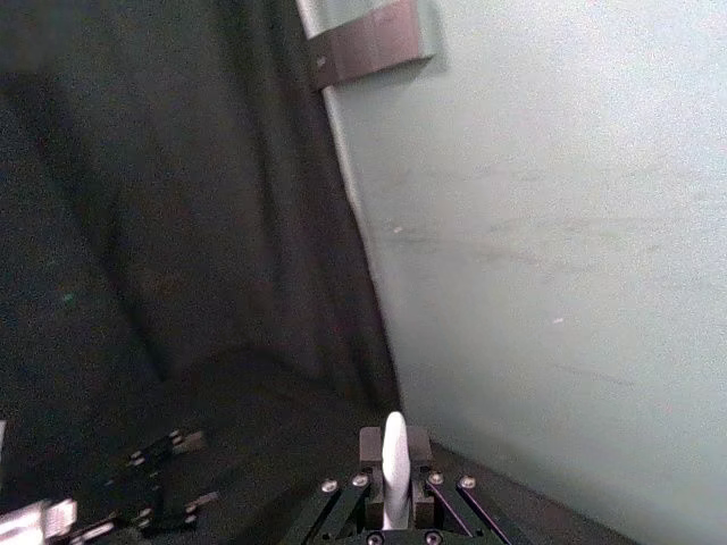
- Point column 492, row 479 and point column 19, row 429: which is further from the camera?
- Between point column 19, row 429 and point column 492, row 479, the one that lies farther from the camera is point column 19, row 429.
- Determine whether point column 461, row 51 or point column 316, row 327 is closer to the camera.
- Looking at point column 461, row 51 and point column 316, row 327, what sits nearer the lens is point column 461, row 51.
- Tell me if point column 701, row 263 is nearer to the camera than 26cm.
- No
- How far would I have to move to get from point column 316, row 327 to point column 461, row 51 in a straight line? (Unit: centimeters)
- The distance from point column 316, row 327 to point column 461, row 51 is 64cm.
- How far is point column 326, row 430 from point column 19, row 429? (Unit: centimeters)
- distance from point column 326, row 430 to point column 19, row 429 is roughly 56cm
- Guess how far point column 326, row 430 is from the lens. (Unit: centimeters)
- Measured from the camera, point column 326, row 430 is 66cm away.
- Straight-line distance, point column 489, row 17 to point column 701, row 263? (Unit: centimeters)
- Point column 489, row 17 and point column 701, row 263 sit about 43cm from each other.
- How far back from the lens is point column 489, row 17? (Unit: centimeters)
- Measured from the camera, point column 489, row 17 is 62cm away.
